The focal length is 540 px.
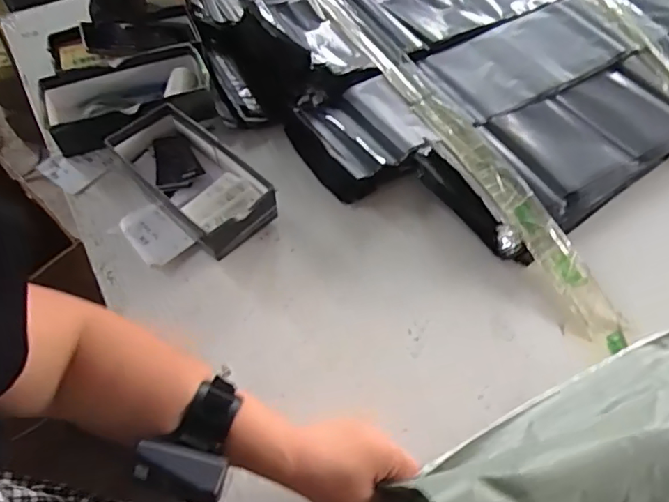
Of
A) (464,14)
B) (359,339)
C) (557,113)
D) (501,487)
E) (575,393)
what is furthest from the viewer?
(464,14)

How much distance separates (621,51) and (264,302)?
66.1 cm

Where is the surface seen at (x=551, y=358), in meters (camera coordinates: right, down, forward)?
(0.232, 0.114, 0.577)

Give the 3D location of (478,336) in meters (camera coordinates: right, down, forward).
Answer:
(0.158, 0.094, 0.591)

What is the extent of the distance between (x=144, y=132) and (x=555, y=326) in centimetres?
58.0

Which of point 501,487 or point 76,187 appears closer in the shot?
point 501,487

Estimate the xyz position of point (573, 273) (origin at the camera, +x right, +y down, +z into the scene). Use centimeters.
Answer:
(27.6, 2.6, 62.3)

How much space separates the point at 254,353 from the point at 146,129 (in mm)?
364

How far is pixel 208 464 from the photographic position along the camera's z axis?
399mm

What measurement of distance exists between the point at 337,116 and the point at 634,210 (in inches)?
16.22

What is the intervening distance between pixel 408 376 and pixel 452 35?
1.851 ft

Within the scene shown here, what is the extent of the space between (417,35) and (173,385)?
0.664 meters

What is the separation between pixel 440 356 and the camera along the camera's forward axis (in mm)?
586

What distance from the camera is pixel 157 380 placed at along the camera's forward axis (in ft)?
1.377

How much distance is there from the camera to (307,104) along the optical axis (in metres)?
0.774

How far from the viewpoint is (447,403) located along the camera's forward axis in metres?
0.559

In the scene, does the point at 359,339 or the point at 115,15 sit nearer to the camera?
the point at 359,339

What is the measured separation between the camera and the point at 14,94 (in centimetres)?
199.6

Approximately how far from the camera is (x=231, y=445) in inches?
16.63

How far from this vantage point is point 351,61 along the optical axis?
2.716 feet

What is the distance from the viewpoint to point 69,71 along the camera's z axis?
804 millimetres

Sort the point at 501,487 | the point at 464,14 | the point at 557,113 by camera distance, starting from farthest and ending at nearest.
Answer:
the point at 464,14 → the point at 557,113 → the point at 501,487
